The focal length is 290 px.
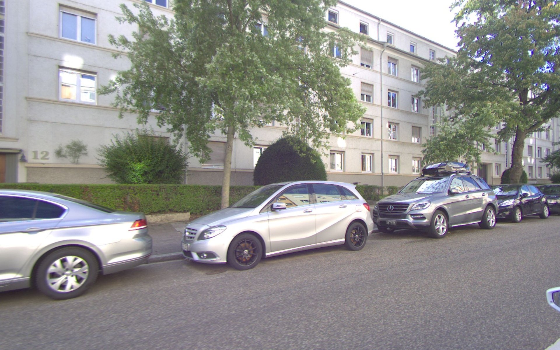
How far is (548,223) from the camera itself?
9.90 meters

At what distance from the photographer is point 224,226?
4907 mm

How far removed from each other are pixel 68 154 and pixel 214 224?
14.1m

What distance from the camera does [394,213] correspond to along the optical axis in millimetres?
8058

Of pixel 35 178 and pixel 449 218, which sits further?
pixel 35 178

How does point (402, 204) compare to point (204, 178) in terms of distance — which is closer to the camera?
point (402, 204)

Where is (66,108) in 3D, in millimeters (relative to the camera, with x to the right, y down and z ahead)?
(-10794, -3274, 14355)

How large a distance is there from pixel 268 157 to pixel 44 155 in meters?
10.8

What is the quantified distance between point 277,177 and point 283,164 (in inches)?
26.6

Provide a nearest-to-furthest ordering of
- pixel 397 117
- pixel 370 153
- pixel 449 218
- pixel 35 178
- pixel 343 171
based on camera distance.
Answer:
pixel 449 218, pixel 35 178, pixel 343 171, pixel 370 153, pixel 397 117

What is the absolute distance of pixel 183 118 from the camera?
37.9 feet

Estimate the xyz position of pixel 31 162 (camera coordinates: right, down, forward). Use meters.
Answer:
(-11.90, -0.65, 13.66)

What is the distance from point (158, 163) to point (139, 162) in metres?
0.91

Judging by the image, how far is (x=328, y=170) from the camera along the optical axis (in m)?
23.1

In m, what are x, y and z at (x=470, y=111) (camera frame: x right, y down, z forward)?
(12.45, -4.14, 18.95)

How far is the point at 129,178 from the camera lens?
11.2 metres

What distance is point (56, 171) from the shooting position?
46.3 feet

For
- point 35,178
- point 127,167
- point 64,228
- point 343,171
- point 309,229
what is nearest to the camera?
point 64,228

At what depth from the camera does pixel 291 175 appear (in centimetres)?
1411

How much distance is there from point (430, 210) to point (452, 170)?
2.37 metres

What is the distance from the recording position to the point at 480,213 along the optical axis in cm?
923

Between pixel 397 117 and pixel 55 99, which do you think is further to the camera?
pixel 397 117

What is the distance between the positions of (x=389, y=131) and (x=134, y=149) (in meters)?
23.2
